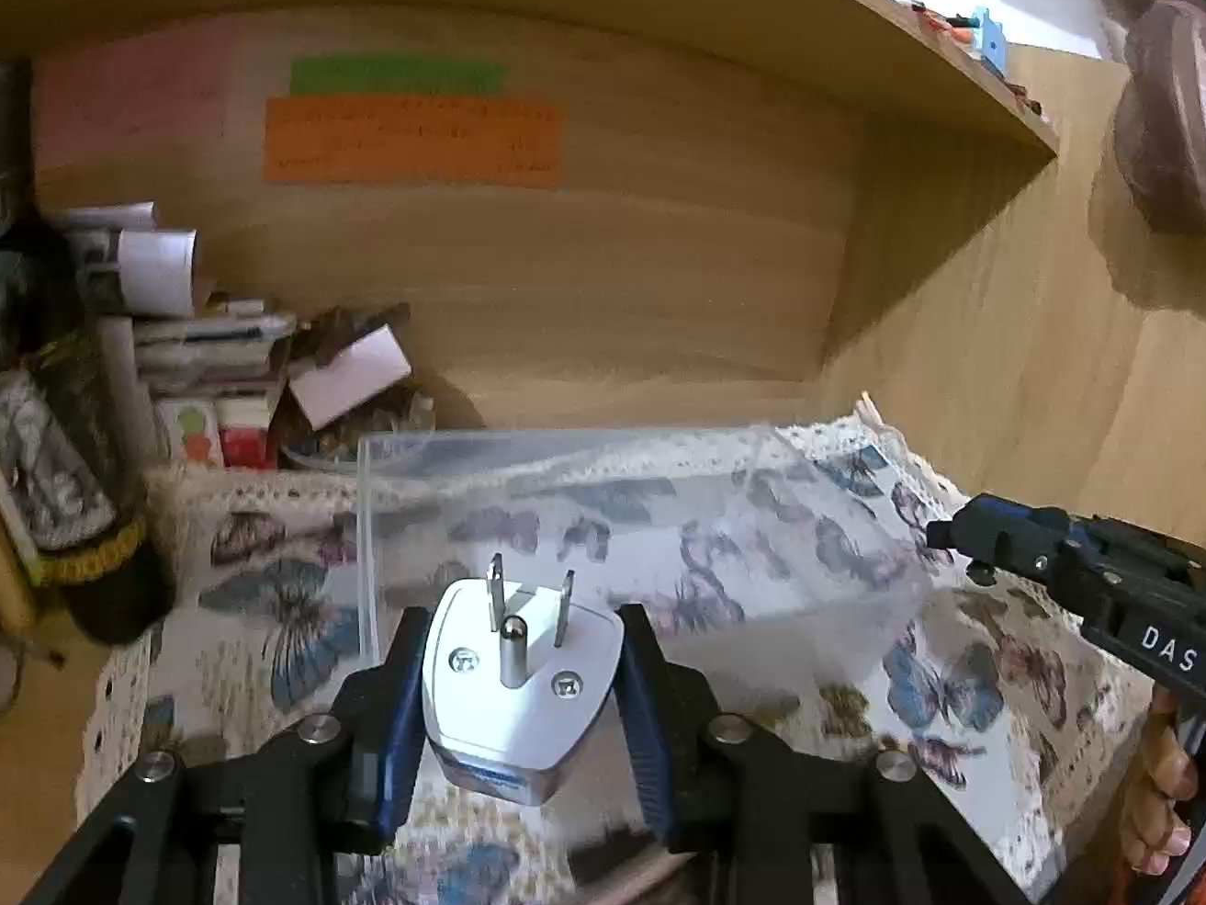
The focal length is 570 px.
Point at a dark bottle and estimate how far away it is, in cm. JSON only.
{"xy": [63, 480], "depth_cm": 18.8}
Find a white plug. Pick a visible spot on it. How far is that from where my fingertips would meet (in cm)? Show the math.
Where the fingertips would meet: pixel (524, 627), depth ≈ 13.1 cm
White plug: pixel (517, 663), depth ≈ 9.5 cm
Forward = object depth - fingertip depth = 9.5 - 13.1 = -3.6 cm
Right of the fingertips ≈ -0.1 cm
Down from the fingertips ≈ -0.3 cm
Total distance = √(forward² + right² + down²) = √((-3.6)² + (-0.1)² + (-0.3)²) = 3.6 cm
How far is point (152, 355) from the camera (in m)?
0.240
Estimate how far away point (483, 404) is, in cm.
45.6
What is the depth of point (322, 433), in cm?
34.0
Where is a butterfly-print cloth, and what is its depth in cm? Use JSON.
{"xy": [277, 535], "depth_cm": 30.6}
